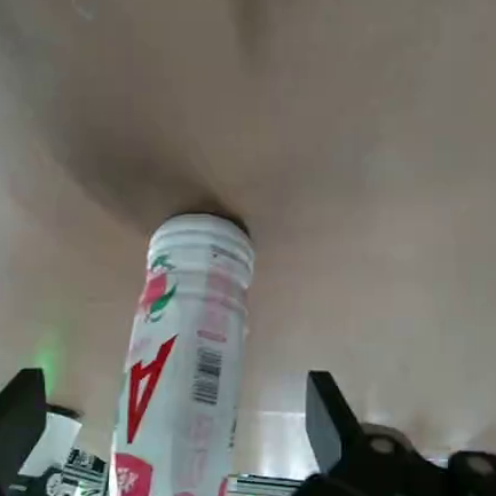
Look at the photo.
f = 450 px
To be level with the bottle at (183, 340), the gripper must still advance 6.3 cm.
